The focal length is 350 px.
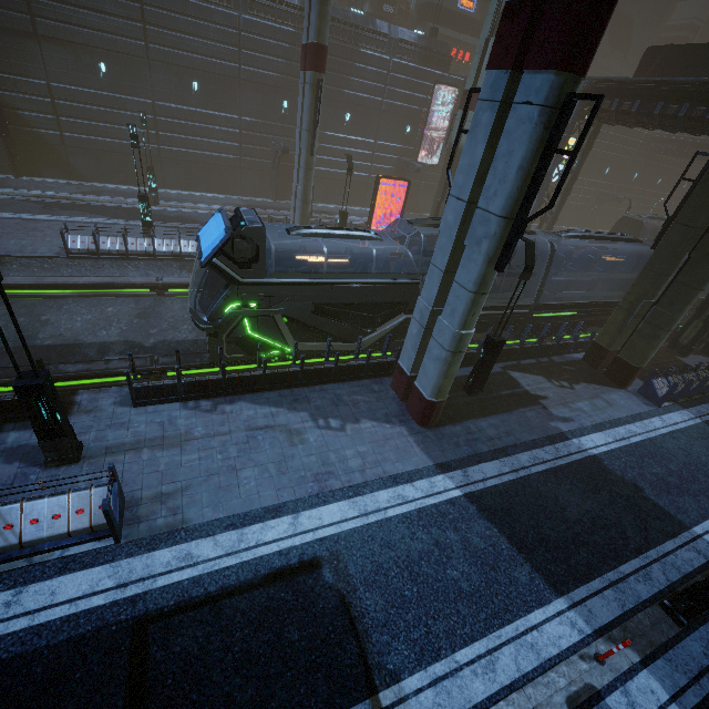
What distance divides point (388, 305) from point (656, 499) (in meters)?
10.3

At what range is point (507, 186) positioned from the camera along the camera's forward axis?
7453 mm

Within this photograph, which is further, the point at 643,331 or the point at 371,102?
the point at 371,102

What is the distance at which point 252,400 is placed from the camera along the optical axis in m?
11.1

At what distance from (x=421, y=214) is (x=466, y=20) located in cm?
2163

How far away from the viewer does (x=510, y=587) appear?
7.80m

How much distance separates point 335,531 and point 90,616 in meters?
4.63

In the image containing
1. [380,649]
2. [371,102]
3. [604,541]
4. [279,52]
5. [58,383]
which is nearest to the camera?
[380,649]

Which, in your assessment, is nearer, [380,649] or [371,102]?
[380,649]

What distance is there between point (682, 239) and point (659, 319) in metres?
3.00

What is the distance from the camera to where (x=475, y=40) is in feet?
130

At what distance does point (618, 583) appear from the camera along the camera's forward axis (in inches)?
328

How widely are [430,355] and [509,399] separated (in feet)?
16.7

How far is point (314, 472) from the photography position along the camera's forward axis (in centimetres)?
934

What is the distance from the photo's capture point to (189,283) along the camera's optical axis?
17469 mm

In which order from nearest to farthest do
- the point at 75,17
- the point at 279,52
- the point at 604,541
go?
the point at 604,541 → the point at 75,17 → the point at 279,52

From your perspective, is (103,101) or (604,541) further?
(103,101)

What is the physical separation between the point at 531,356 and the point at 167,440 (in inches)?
588

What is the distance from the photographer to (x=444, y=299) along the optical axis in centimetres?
1026

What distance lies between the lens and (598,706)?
640cm

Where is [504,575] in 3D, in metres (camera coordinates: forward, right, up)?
(8.00, 3.39, -4.99)

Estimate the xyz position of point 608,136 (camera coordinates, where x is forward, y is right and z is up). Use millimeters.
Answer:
(42219, 30279, 25925)

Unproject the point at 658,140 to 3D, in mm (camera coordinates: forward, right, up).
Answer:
(43938, 37690, 26568)
